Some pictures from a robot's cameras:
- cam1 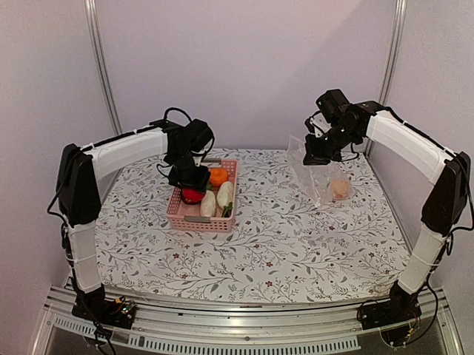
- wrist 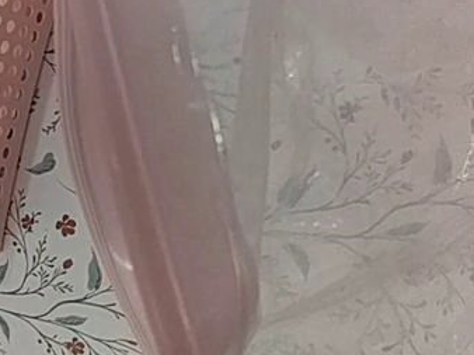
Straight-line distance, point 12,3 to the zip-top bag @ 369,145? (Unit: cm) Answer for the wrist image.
25.2 centimetres
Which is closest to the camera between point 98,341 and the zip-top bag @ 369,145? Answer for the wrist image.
the zip-top bag @ 369,145
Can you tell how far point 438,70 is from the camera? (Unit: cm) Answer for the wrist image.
27.8 centimetres
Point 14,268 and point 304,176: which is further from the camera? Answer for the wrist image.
point 14,268
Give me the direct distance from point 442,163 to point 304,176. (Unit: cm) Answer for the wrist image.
8.7 centimetres
